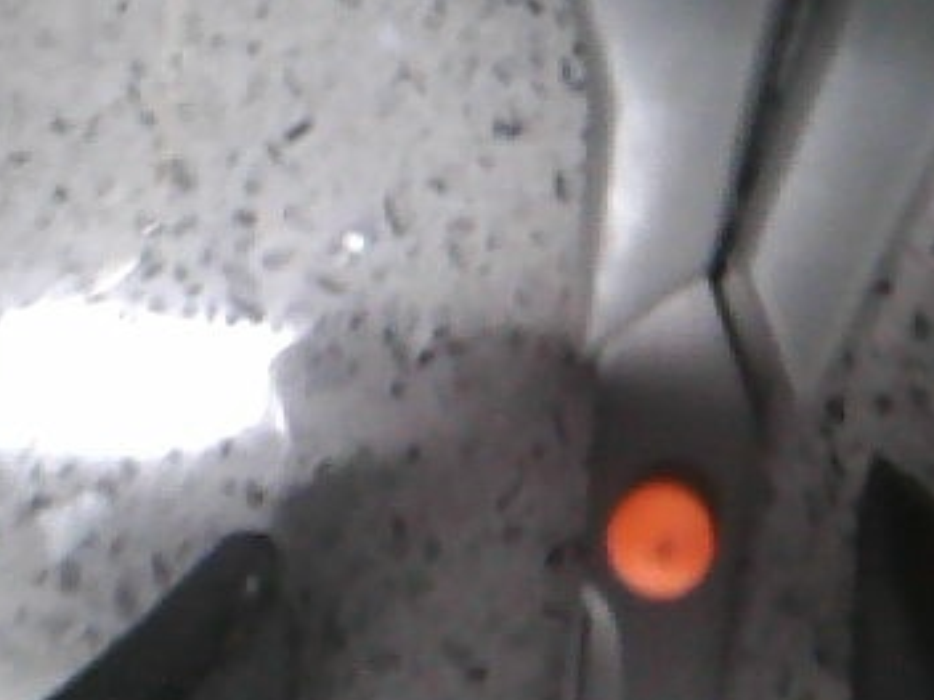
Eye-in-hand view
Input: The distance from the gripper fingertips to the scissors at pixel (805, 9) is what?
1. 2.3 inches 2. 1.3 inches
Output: 1.
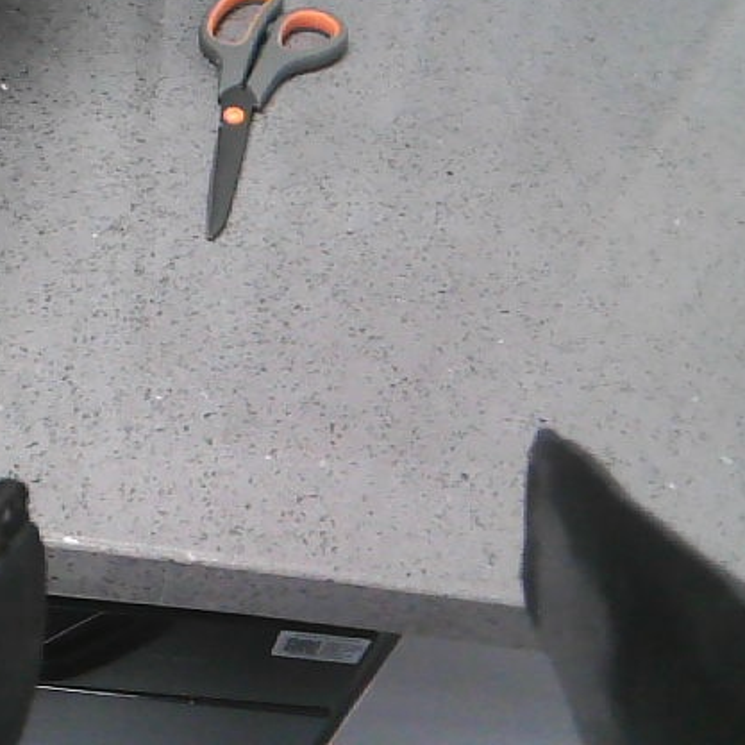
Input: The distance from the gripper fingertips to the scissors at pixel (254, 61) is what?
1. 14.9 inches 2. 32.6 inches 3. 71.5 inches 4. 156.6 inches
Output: 1.
